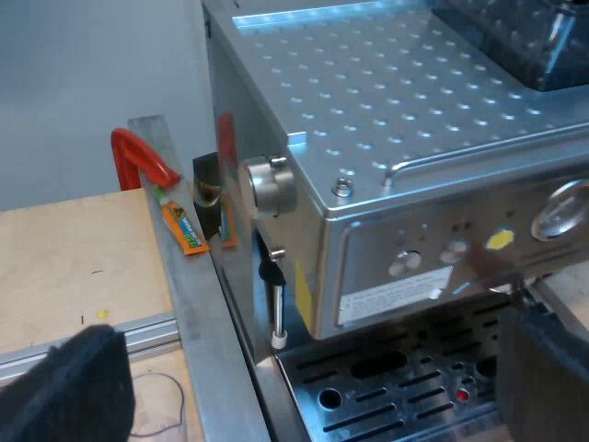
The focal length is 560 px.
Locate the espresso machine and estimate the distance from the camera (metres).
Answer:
[405,138], 0.293 metres

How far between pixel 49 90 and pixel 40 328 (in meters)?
0.696

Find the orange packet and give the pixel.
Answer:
(181, 226)

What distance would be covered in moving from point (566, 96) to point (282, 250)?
0.626 ft

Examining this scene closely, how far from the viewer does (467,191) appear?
0.901 ft

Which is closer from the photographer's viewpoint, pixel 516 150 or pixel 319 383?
pixel 516 150

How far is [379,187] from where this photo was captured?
263mm

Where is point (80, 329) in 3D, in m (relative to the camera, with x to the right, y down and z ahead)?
(-0.231, 0.098, 0.587)

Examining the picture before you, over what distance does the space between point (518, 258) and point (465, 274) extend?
0.036 meters

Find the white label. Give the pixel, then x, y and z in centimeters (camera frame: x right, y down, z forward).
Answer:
(391, 299), at (5.1, 3.7, 31.6)

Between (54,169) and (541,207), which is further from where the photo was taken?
(54,169)

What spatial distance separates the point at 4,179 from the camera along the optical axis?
1224 mm

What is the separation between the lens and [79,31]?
1064 mm

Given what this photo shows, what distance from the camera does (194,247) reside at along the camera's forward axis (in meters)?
0.598

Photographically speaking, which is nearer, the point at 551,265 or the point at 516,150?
the point at 516,150

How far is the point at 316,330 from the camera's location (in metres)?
0.316

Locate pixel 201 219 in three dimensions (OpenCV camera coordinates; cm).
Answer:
(-11.6, -1.8, 64.4)

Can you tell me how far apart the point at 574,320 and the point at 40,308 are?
0.554m

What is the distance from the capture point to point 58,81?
111.3 cm

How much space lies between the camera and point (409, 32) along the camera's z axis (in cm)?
38.6
